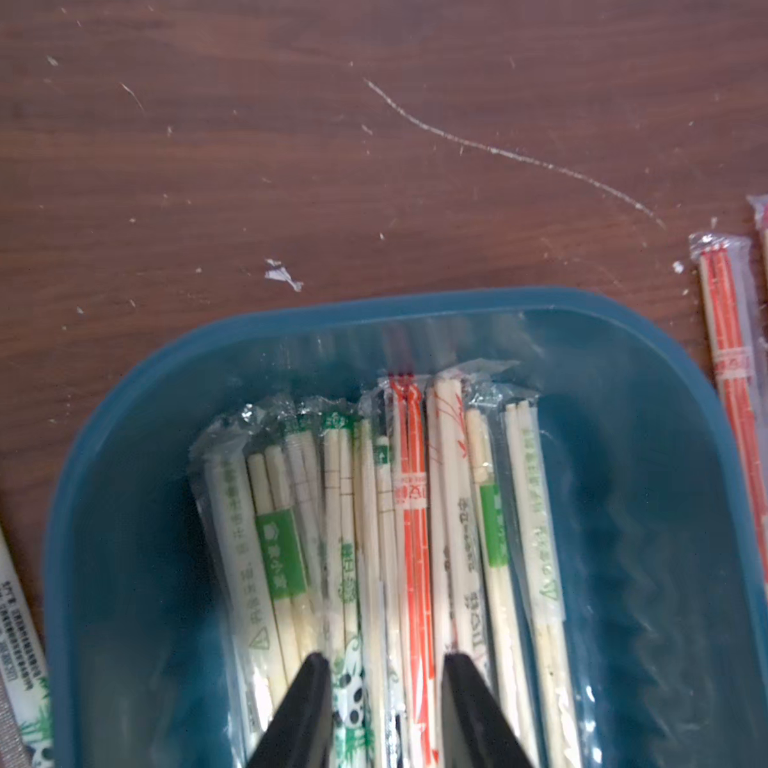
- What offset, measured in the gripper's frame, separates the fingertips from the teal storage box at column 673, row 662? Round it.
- Right by 9 centimeters, down by 3 centimeters, forward by 2 centimeters
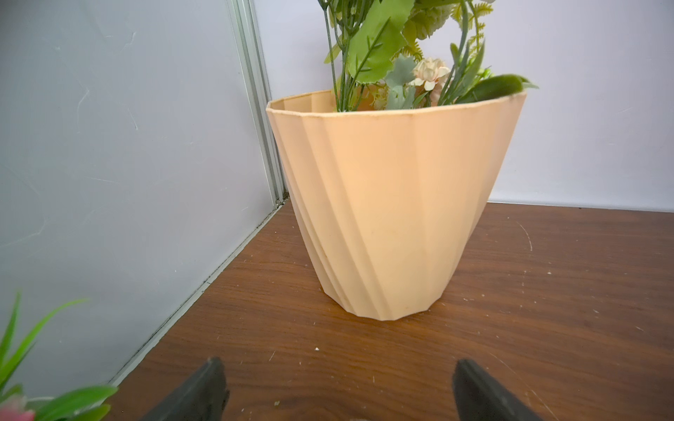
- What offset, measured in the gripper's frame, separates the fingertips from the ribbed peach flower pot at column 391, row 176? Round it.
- Right by 3 centimeters, up by 5 centimeters, forward by 8 centimeters
